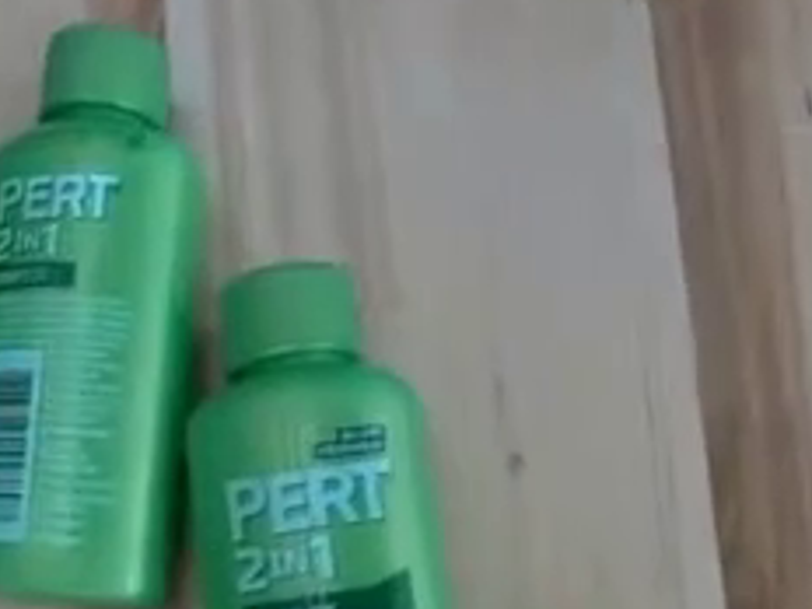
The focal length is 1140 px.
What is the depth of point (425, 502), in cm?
17.0
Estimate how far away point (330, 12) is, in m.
0.21
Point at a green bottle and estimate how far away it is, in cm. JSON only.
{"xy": [85, 278], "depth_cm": 18.1}
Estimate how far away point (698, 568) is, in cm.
18.1
